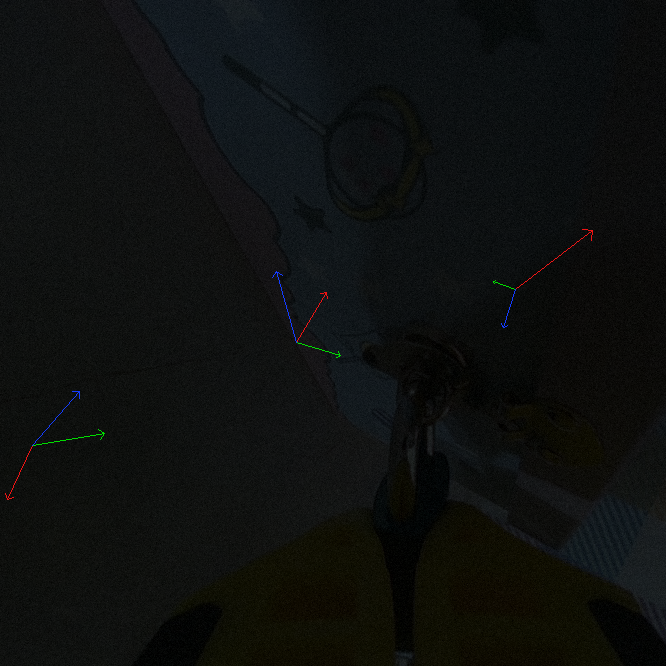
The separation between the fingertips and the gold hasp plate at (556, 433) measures 3.3 centimetres.
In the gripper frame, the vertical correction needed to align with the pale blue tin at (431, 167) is 6.4 centimetres up.
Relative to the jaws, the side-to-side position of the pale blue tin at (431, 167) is 0.3 centimetres to the right.
